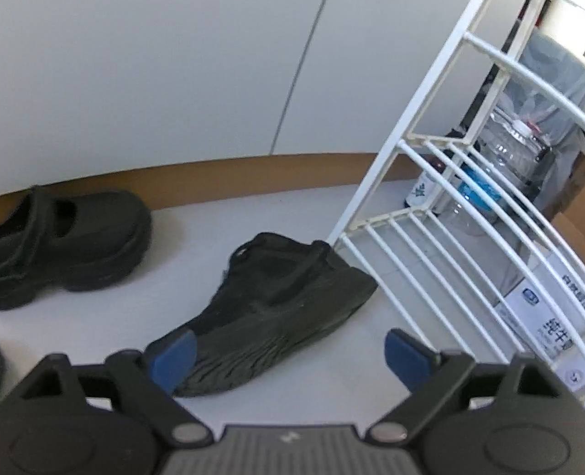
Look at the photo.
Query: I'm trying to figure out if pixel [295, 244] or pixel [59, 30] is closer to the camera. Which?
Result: It's pixel [59, 30].
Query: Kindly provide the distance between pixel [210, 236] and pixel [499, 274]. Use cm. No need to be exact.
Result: I'd say 62 centimetres.
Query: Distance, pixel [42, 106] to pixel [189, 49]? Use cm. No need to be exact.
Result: Straight line: 16 centimetres.
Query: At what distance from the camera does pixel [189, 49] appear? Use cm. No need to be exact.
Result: Close to 30 centimetres.
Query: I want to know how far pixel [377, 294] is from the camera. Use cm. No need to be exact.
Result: The camera is 50 centimetres from pixel [377, 294].
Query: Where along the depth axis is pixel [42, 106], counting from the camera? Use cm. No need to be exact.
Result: Around 25 centimetres.
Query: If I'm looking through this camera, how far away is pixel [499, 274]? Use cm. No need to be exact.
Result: 66 centimetres.
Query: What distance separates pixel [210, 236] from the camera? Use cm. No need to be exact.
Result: The camera is 47 centimetres from pixel [210, 236].
